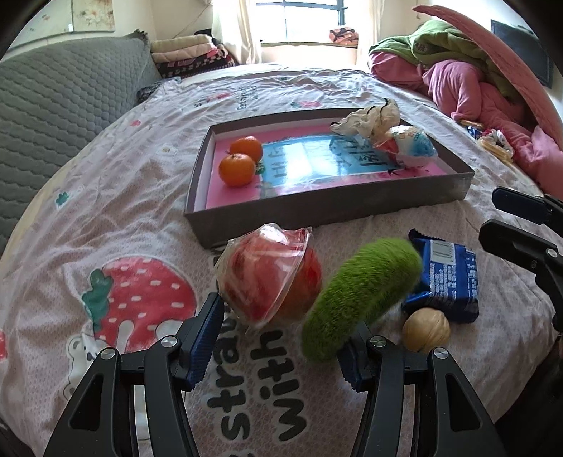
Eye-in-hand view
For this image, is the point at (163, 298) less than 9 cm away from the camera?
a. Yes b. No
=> b
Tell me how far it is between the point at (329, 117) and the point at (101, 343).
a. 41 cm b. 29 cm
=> a
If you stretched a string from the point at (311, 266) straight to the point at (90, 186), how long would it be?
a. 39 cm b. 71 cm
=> a
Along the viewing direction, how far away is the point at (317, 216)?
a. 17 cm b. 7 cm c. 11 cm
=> a
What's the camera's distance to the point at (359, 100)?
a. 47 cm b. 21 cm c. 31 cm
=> a
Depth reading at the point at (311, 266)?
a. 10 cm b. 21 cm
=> a
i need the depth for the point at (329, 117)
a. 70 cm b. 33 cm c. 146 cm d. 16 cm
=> b
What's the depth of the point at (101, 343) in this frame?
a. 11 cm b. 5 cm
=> a
